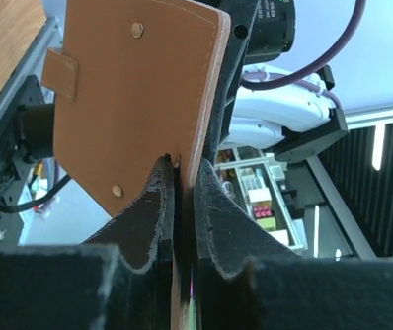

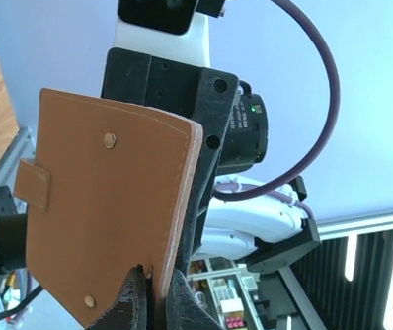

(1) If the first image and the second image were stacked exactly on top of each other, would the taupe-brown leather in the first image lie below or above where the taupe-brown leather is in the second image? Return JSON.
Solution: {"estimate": "above"}
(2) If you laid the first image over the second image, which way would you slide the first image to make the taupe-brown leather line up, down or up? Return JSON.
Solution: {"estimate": "down"}
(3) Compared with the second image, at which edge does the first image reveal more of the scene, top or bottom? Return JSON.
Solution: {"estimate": "bottom"}
